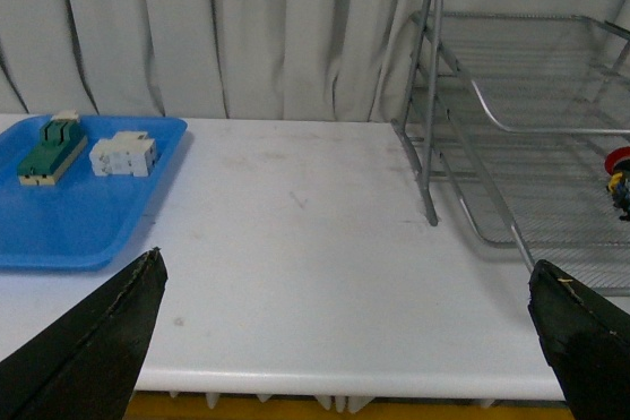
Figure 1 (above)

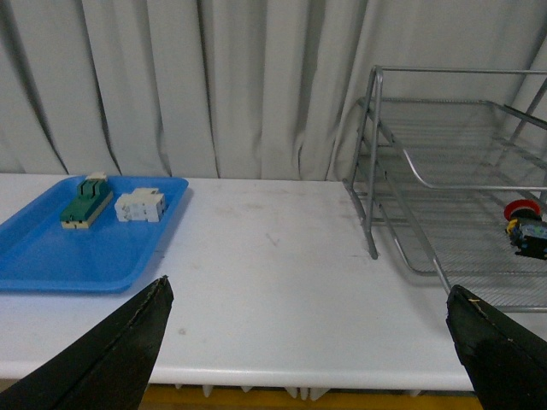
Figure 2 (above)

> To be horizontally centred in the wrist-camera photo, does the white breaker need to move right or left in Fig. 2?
Right.
